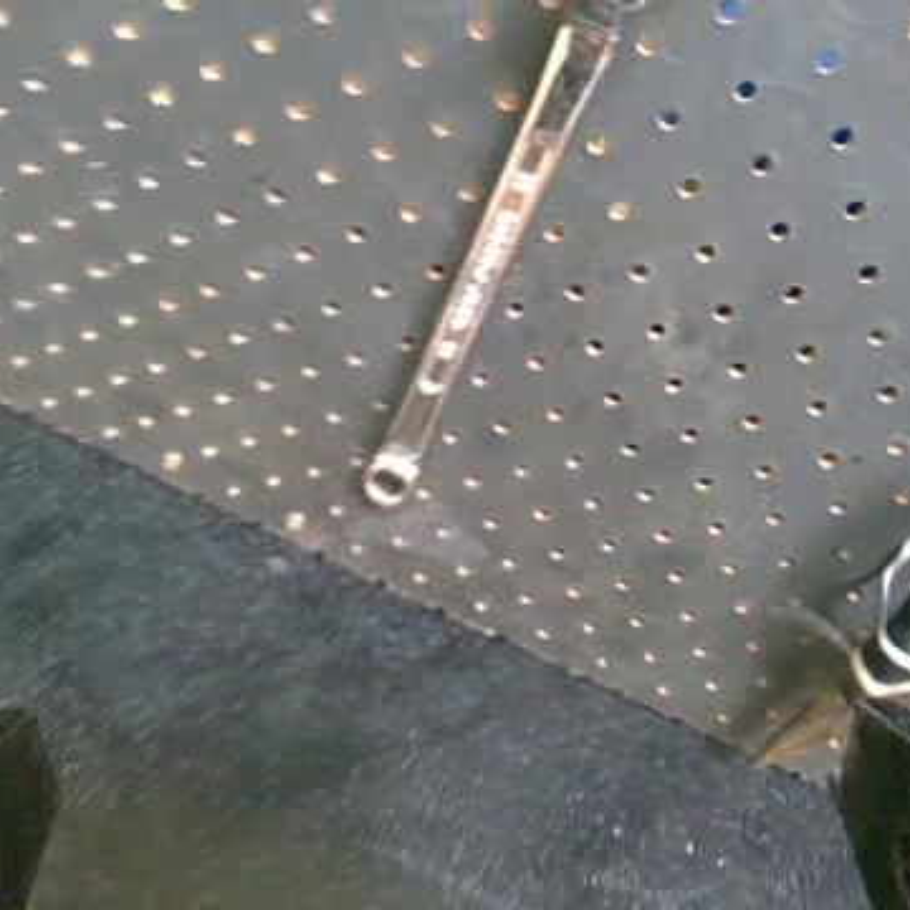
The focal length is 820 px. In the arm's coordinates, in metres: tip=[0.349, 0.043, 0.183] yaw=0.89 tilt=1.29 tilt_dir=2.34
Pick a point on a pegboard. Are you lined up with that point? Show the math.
Pegboard: pixel (873, 294)
Where the gripper would land if it went straight down: below the picture
Error right in the picture ~ 0.112 m
Error up in the picture ~ 0.145 m
Picture right, in the arm's axes = (cos(yaw), sin(yaw)) = (cos(0.89), sin(0.89)) = (0.629, 0.777)
Picture up, in the arm's axes = (-sin(yaw), cos(yaw)) = (-0.777, 0.629)
Move = error right * picture right + error up * picture up = 0.112 * (0.629, 0.777) + 0.145 * (-0.777, 0.629) = (-0.042, 0.178) m
Goal = tip + move = (0.349, 0.043) + (-0.042, 0.178) = (0.307, 0.221) m
Length of the move = sqrt((-0.042)**2 + 0.178**2) = 0.183 m
Lined up (within 0.02 m)? 0.183 >= 0.02, so no
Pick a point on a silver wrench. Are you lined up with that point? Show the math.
Silver wrench: pixel (585, 39)
Where the gripper would land if it went straight down: below the picture
Error right in the picture ~ 0.018 m
Error up in the picture ~ 0.167 m
Picture right, in the arm's axes = (cos(yaw), sin(yaw)) = (cos(0.89), sin(0.89)) = (0.629, 0.777)
Picture up, in the arm's axes = (-sin(yaw), cos(yaw)) = (-0.777, 0.629)
Move = error right * picture right + error up * picture up = 0.018 * (0.629, 0.777) + 0.167 * (-0.777, 0.629) = (-0.118, 0.119) m
Goal = tip + move = (0.349, 0.043) + (-0.118, 0.119) = (0.231, 0.162) m
Length of the move = sqrt((-0.118)**2 + 0.119**2) = 0.168 m
Lined up (within 0.02 m)? 0.168 >= 0.02, so no
